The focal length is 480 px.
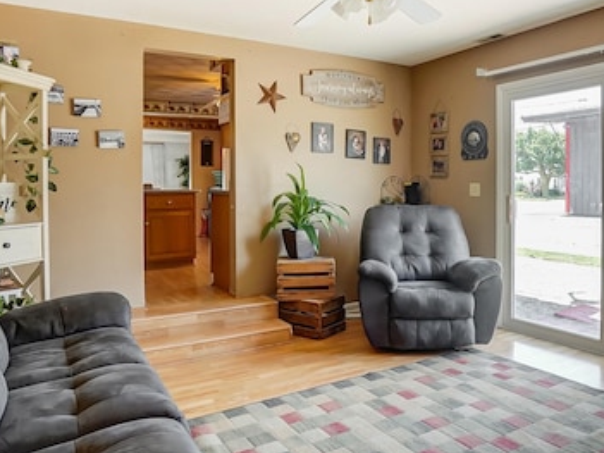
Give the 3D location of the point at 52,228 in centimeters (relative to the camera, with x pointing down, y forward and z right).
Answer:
(-1, 357, -175)

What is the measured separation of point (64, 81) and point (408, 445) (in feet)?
10.7

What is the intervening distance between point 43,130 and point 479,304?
3.10m

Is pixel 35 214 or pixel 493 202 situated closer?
pixel 35 214

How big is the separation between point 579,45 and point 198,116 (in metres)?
6.16

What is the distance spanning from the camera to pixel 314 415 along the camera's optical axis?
2.58 meters

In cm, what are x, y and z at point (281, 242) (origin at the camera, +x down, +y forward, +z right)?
(12, 439, -17)

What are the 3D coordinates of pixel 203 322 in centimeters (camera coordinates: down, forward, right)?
(72, 384, -73)

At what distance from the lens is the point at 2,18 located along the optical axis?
3.31 meters

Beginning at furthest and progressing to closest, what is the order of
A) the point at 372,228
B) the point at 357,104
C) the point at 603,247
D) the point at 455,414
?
1. the point at 357,104
2. the point at 372,228
3. the point at 603,247
4. the point at 455,414

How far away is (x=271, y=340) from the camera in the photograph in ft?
12.4

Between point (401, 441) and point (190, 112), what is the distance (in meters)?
6.78

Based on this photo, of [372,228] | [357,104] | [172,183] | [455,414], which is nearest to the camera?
[455,414]

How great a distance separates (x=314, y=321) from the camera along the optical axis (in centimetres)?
383

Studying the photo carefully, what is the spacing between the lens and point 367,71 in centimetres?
460

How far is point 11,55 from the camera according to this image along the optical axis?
3022mm

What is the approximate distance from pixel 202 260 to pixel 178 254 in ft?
1.85

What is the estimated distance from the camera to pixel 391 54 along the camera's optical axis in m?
4.38

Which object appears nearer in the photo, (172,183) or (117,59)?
(117,59)

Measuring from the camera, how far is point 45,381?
1.91 metres

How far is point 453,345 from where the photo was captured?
11.1ft

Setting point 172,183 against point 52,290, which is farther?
point 172,183

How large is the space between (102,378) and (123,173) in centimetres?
221
